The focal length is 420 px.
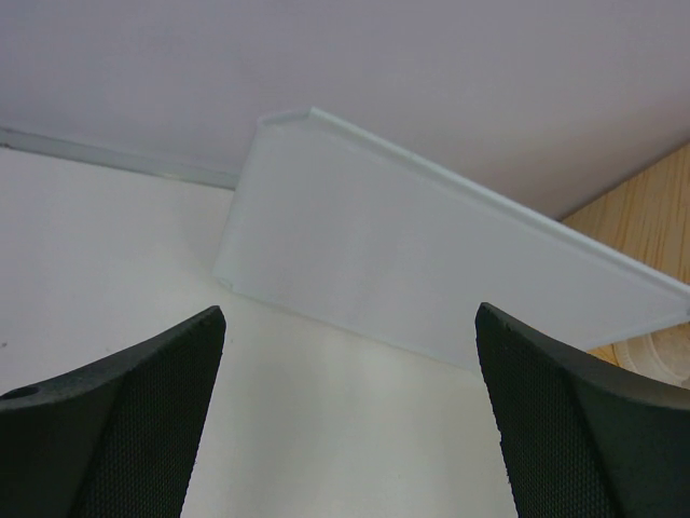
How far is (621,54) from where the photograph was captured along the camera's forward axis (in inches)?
16.72

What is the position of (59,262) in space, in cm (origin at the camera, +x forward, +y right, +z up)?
(46.8, -32.6, -0.2)

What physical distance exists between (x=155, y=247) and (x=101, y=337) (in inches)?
4.68

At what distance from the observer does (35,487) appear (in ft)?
0.21

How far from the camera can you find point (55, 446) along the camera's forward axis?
6.5 centimetres

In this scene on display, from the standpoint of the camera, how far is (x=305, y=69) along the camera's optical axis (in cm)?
43.6

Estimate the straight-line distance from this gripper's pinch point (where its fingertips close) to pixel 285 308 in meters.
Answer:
0.39

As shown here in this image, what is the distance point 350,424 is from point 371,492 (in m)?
0.08

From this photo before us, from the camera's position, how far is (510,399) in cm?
11.5

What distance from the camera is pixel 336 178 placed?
0.30 metres

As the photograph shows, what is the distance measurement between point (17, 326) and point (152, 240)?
0.527 feet

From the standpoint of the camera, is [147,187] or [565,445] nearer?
[565,445]

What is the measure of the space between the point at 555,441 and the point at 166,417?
0.296ft

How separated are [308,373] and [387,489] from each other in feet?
0.54

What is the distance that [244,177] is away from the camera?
0.33m

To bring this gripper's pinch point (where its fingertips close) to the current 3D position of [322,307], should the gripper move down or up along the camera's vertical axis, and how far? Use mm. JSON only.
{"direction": "down", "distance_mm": 36}

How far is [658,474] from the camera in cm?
6.1

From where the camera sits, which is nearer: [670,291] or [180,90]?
[670,291]

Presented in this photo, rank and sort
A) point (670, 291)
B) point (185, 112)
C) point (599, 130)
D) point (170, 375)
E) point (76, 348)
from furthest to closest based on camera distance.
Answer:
point (599, 130)
point (185, 112)
point (76, 348)
point (670, 291)
point (170, 375)

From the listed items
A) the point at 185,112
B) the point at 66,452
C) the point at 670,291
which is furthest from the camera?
the point at 185,112

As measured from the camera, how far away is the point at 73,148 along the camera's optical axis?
1.712 ft

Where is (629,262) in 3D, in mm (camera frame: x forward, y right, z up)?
(318, 211, -2)

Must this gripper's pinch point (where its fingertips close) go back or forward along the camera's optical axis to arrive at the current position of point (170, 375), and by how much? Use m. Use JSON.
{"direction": "back", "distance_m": 0.044}

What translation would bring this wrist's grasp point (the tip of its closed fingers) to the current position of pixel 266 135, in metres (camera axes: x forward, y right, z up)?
(0.129, -0.054, 0.101)

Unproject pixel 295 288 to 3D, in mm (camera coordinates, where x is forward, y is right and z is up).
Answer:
(469, -61, -31)

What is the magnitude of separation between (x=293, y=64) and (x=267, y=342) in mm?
316

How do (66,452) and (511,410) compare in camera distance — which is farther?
(511,410)
